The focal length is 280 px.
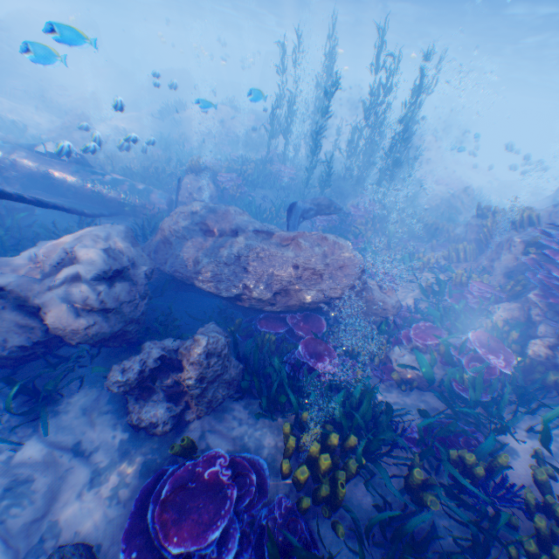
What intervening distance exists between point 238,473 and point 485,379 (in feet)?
17.0

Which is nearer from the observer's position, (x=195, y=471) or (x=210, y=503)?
(x=210, y=503)

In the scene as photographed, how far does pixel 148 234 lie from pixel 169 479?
8613mm

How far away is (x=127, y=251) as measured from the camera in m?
5.80

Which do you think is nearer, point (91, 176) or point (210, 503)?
point (210, 503)

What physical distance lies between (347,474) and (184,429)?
2727mm

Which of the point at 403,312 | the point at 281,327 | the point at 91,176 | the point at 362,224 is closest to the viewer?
the point at 281,327

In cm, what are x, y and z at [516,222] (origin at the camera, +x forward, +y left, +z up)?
(862, -731, 176)

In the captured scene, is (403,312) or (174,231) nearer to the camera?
(174,231)

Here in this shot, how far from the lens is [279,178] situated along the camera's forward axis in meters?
15.3

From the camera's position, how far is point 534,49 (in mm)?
27031

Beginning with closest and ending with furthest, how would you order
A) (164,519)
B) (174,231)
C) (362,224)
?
(164,519) < (174,231) < (362,224)

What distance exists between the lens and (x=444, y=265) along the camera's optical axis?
32.7 feet

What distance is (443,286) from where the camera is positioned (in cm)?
852

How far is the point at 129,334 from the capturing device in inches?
222

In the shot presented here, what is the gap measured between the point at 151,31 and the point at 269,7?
166ft

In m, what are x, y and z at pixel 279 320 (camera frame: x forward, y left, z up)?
(7.15, 0.01, -1.04)

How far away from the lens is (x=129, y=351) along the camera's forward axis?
598 centimetres

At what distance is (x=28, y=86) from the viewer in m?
24.2

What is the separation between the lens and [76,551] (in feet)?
10.9

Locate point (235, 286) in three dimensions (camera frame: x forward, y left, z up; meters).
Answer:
(6.86, 1.08, -0.18)

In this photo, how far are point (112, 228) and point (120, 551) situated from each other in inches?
213

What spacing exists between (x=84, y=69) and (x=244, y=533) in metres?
57.1
